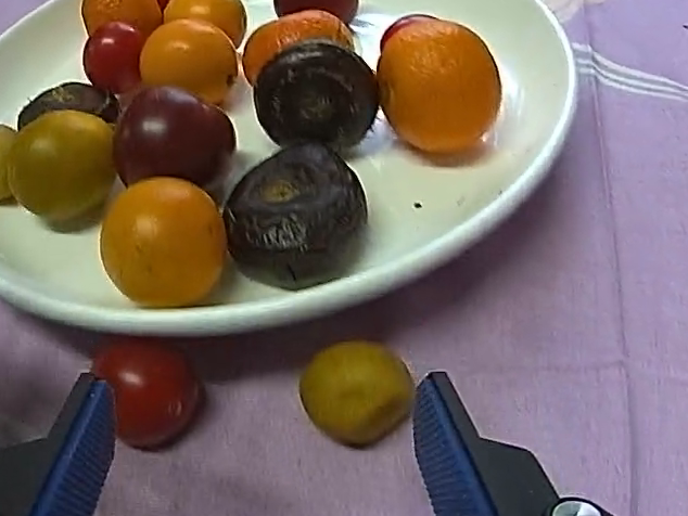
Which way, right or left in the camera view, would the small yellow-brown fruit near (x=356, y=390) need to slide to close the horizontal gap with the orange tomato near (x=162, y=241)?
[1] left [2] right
1
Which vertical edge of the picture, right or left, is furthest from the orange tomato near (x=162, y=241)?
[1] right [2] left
1
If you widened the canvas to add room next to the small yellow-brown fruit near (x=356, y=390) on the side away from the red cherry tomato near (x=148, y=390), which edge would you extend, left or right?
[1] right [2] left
1
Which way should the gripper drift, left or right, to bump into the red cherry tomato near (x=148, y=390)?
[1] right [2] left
2
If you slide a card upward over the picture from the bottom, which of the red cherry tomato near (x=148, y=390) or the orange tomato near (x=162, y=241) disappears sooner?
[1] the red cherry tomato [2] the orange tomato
1
